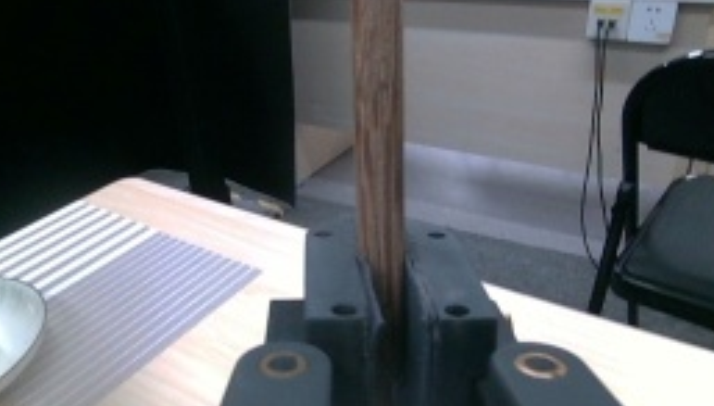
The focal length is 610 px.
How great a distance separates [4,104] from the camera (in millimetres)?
1474

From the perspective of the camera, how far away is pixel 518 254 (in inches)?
67.22

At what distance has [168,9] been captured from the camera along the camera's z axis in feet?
5.21

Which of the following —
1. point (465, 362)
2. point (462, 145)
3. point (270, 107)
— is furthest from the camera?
point (462, 145)

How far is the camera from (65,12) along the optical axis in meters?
1.59

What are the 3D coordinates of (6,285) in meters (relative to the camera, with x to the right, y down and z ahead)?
(-0.312, 0.073, 0.514)

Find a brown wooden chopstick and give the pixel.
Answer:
(376, 76)

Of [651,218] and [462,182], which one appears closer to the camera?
[651,218]

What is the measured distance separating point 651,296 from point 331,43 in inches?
47.23

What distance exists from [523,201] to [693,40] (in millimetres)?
746

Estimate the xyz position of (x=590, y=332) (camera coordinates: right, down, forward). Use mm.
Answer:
(177, 99, 467)

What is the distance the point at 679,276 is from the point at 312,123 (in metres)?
1.31

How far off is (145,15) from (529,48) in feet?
3.37

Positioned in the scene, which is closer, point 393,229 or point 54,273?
point 393,229

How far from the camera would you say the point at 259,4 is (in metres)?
1.47

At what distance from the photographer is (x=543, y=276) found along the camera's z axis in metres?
1.61

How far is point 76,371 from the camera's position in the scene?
0.46 metres

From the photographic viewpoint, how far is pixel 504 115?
1627mm
